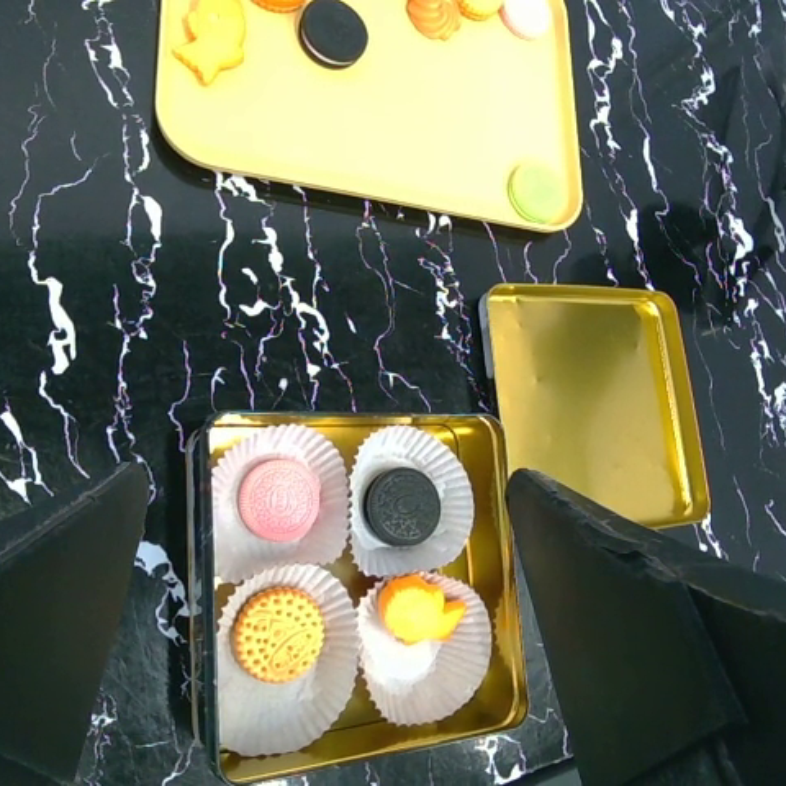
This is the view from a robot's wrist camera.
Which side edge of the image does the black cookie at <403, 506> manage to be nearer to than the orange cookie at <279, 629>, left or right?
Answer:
Right
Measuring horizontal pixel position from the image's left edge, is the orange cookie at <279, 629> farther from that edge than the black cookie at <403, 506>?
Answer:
No
